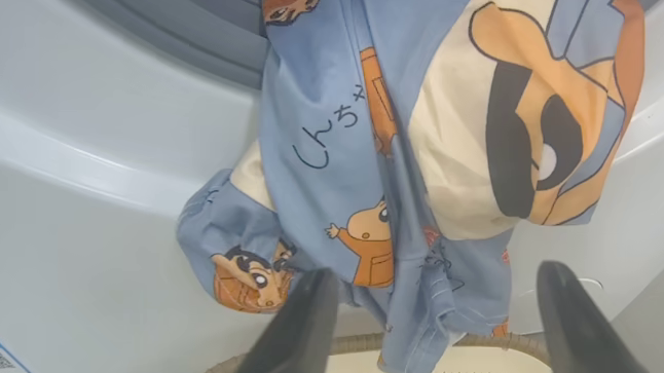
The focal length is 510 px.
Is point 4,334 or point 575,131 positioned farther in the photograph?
point 4,334

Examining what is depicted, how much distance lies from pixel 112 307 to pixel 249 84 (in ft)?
0.571

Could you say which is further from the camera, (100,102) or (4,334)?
(4,334)

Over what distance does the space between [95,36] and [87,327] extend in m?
0.201

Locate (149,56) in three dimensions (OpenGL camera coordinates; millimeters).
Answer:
(-72, 53, -224)

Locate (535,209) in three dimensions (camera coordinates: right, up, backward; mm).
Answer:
(82, -10, -196)

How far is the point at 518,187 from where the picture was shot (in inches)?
7.37

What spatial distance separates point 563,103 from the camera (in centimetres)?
18.0

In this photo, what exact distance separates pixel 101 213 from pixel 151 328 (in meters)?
0.120

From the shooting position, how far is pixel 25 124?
0.784 feet

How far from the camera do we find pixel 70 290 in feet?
1.021

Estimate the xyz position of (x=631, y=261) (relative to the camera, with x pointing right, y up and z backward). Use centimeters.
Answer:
(24.9, -6.5, -38.3)

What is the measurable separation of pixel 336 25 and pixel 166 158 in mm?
113

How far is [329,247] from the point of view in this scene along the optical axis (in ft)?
0.715

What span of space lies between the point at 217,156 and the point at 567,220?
173 mm

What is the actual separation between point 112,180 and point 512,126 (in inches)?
7.27

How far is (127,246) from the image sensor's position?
0.287 meters

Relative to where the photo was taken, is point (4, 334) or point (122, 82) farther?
point (4, 334)

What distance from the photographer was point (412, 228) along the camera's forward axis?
0.735 ft

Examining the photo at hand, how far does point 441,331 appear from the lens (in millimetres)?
256

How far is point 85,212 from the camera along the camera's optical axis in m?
0.263
